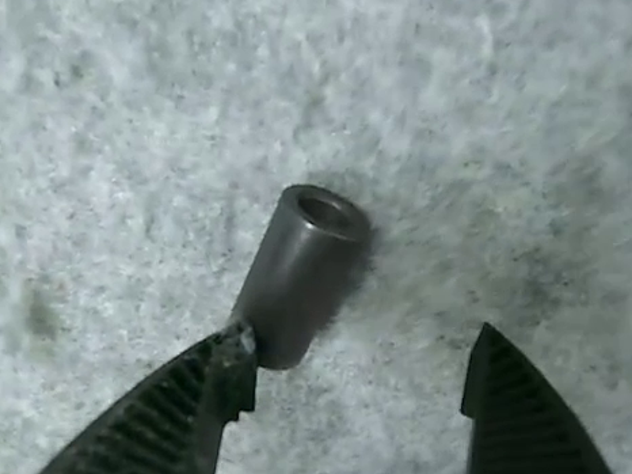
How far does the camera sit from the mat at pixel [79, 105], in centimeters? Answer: 11.1cm
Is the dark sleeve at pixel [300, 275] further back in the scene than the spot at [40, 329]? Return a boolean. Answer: false
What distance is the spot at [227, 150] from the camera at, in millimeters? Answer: 114mm
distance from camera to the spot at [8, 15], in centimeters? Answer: 10.5cm
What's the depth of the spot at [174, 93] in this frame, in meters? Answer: 0.110m
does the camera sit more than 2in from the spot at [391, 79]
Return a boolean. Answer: true
